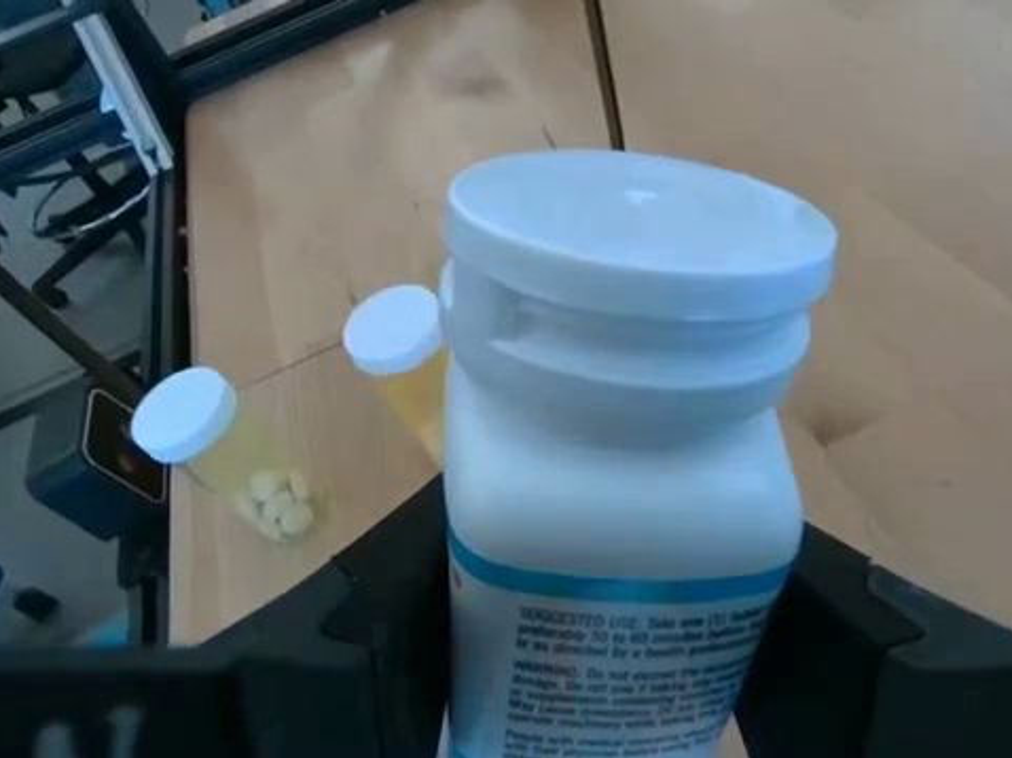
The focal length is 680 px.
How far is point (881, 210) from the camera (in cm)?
29.7
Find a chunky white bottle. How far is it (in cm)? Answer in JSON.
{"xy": [621, 424], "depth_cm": 6.4}
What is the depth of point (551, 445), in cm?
6.6
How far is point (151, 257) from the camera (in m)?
0.432
